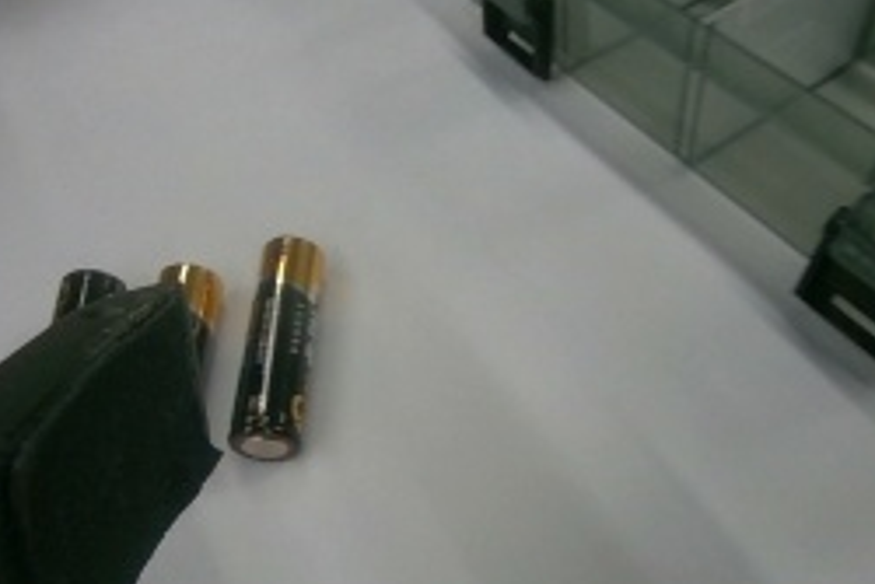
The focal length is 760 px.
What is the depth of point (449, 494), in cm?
14.6
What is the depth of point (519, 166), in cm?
19.4
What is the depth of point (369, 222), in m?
0.188
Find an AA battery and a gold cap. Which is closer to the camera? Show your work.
AA battery: pixel (267, 435), depth: about 14.7 cm
Gold cap: pixel (292, 253), depth: about 16.8 cm
Compare the depths: 14.7 < 16.8
Closer: AA battery
